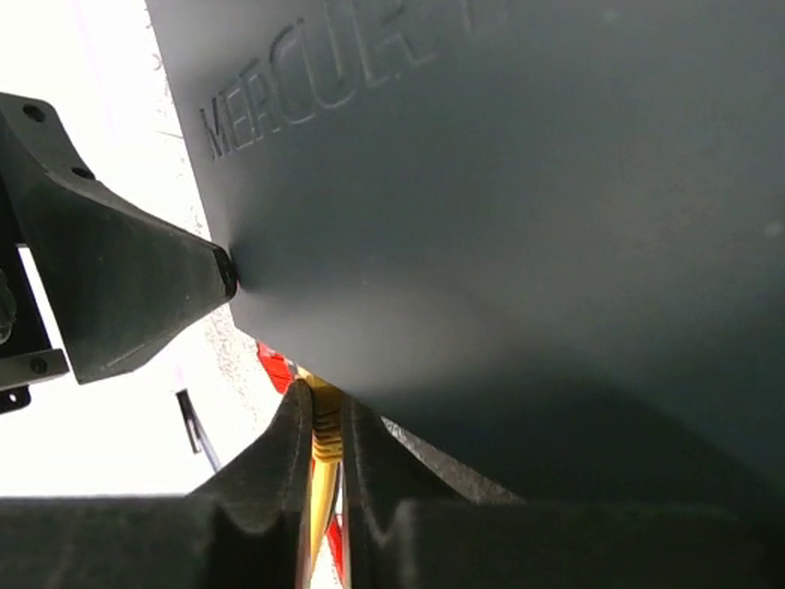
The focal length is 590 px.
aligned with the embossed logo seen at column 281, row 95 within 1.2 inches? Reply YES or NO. NO.
